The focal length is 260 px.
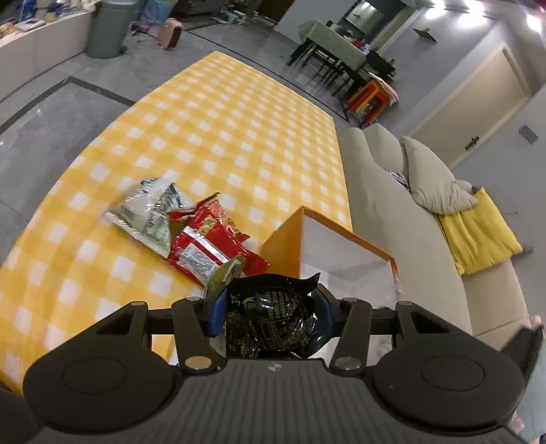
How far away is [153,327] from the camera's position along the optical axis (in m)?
0.087

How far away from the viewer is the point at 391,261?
42.5cm

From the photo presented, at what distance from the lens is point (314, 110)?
971mm

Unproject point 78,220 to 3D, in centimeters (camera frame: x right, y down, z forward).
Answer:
(-26.8, -0.9, 27.4)

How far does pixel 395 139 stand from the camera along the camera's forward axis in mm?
1191

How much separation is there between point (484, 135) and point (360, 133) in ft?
7.832

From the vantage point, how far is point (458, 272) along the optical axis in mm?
939

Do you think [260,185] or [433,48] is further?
[433,48]

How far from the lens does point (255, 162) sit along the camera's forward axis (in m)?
0.551

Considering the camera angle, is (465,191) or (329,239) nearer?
(329,239)

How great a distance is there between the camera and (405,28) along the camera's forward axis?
288.1 cm

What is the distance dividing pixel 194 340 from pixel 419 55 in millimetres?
3771

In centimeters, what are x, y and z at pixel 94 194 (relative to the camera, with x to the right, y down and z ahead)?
(-26.5, -4.9, 30.6)

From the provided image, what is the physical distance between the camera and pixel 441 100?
2.021 m

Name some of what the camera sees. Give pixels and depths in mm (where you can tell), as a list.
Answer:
- beige sofa (392,191): 957 mm
- yellow checked tablecloth (218,136): 533 mm
- red snack bag (212,246): 324 mm
- yellow cloth (478,229): 947 mm
- grey bin (109,27)
- crumpled black snack packet (273,321): 124 mm

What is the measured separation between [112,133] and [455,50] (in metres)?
3.228

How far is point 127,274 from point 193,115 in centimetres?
40.2

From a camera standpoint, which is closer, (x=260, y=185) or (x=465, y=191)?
(x=260, y=185)
